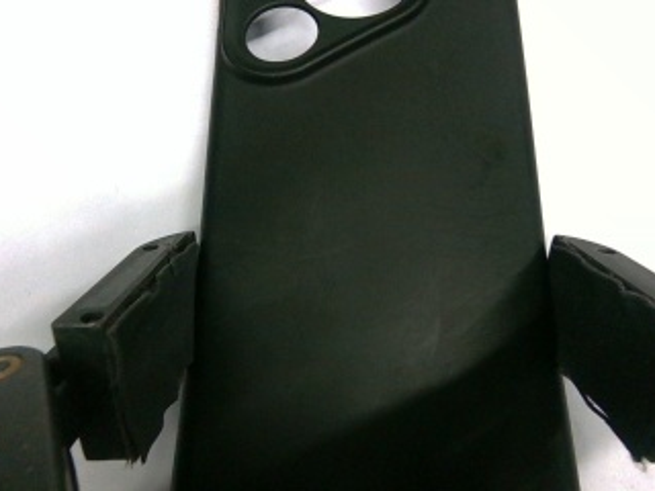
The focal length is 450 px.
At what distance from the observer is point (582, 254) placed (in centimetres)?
7.5

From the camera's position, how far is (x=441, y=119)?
0.307 feet

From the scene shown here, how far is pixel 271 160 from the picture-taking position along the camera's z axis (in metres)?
0.092

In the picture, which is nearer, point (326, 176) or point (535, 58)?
point (326, 176)

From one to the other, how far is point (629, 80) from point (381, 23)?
0.231 ft

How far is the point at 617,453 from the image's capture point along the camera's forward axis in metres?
0.084

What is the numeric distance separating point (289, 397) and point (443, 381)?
0.028 m

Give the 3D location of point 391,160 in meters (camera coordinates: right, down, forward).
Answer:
(0.013, -0.017, 0.091)

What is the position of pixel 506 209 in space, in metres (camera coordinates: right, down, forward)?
(0.036, -0.007, 0.088)

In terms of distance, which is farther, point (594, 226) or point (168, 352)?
point (594, 226)

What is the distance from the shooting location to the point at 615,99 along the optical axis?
0.116m

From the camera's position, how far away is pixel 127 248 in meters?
0.104

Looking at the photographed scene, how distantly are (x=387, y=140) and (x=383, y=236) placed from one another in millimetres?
21

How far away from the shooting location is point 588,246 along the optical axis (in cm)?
7.7

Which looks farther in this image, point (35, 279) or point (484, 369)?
point (35, 279)

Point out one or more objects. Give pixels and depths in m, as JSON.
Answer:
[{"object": "case", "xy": [371, 254], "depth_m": 0.086}]

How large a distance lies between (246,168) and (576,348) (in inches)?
2.76

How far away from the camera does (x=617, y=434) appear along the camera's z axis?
0.067m
